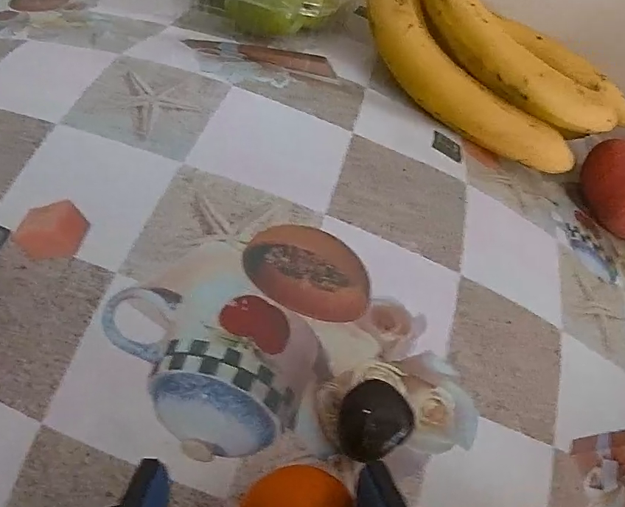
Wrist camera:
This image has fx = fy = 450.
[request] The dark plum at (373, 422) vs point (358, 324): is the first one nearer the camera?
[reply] yes
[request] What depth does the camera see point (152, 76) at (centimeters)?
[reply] 21.7
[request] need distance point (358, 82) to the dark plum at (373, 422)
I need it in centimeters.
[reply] 21.1
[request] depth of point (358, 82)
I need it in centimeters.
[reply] 27.1
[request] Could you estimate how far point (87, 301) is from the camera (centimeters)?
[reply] 14.6
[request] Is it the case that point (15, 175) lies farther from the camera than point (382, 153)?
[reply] no
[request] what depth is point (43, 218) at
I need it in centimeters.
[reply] 15.9
